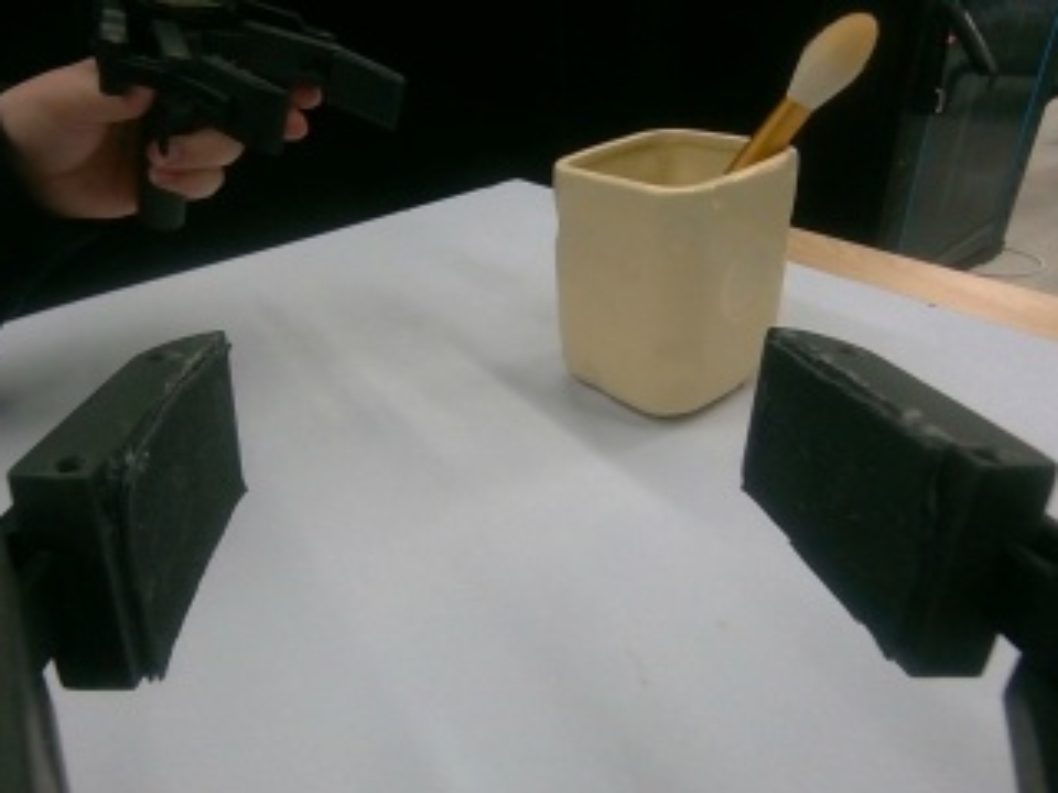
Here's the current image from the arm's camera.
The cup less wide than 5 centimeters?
no

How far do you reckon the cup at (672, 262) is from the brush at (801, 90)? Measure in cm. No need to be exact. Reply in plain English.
Roughly 9 centimeters in a straight line.

